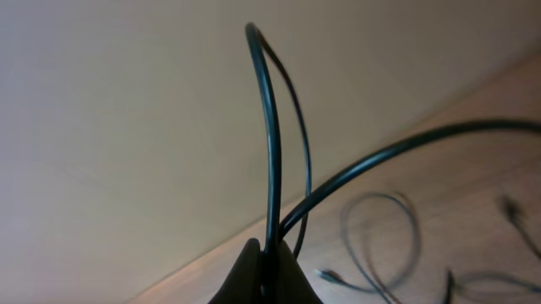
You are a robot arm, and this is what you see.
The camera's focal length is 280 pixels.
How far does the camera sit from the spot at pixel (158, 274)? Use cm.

71

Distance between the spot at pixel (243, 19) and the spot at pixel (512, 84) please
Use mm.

350

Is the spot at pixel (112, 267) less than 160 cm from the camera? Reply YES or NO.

YES

